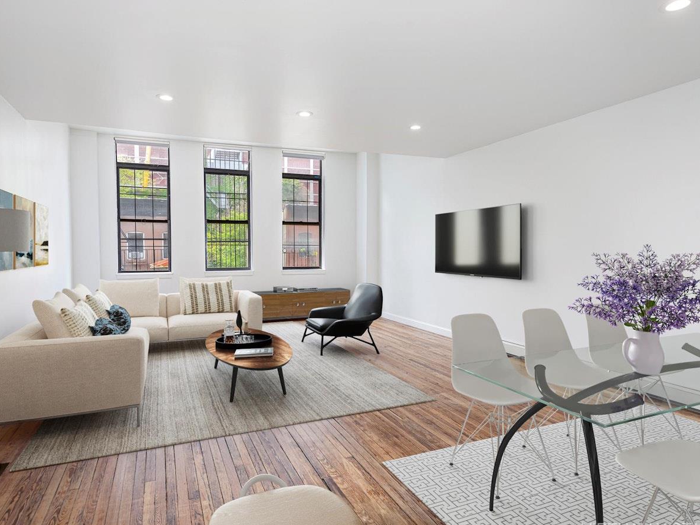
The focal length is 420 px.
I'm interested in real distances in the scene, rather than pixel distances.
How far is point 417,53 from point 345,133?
6.34 feet

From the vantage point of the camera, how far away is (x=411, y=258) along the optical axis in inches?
271

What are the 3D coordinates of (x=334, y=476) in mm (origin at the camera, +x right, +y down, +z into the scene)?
(-93, 1217, 2387)

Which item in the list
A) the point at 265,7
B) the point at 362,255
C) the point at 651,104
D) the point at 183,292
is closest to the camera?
the point at 265,7

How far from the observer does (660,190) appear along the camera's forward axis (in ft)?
11.8

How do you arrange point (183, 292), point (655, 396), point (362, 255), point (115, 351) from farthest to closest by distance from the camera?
point (362, 255)
point (183, 292)
point (115, 351)
point (655, 396)

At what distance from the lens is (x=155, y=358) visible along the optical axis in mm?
4722

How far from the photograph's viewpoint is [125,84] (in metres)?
3.20

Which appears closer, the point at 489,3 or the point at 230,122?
the point at 489,3

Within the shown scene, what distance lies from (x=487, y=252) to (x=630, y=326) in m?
3.20

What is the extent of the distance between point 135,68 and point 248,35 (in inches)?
39.0

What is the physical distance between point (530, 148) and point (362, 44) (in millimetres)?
2813

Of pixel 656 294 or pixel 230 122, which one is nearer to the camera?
pixel 656 294

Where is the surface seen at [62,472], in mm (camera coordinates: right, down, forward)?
(-1642, 1199, 2332)

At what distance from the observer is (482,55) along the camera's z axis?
2823mm

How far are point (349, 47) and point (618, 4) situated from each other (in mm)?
1463

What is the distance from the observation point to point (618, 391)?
1.88 meters

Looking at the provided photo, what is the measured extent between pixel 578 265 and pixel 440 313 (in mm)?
2279

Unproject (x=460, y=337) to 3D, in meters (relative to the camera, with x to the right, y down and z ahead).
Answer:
(0.68, 0.47, 2.63)

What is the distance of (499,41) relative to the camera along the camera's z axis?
2641 mm

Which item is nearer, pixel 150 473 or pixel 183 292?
pixel 150 473

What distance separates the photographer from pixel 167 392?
3.63 meters

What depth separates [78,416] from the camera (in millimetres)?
3098
